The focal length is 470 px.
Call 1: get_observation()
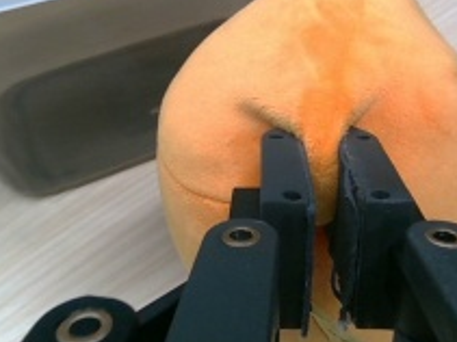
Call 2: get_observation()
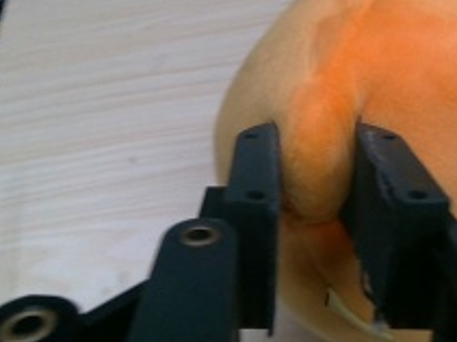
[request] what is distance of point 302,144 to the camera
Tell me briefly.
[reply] It's 0.099 m away.
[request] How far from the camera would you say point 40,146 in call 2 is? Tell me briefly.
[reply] It's roughly 0.273 m from the lens.
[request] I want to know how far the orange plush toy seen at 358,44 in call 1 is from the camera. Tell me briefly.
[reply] It's 0.118 m away.
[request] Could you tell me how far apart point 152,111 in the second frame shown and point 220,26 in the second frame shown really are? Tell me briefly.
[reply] Straight line: 0.088 m.
